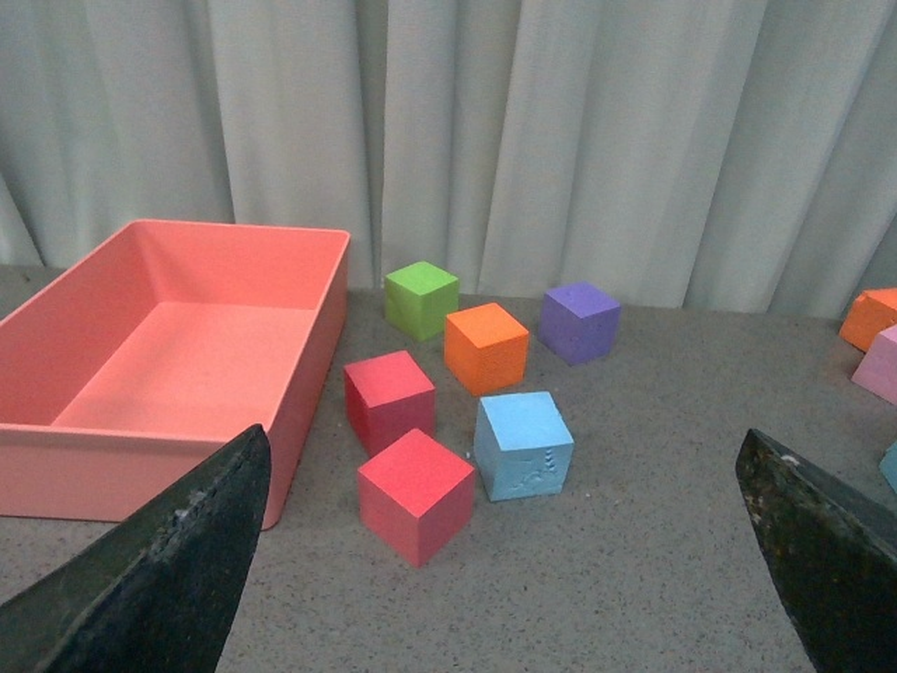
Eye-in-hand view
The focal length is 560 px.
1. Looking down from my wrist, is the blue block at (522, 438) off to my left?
no
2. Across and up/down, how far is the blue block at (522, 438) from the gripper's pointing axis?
right: 4.8 cm / down: 20.2 cm
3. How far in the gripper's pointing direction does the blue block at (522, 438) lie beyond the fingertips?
25.2 cm
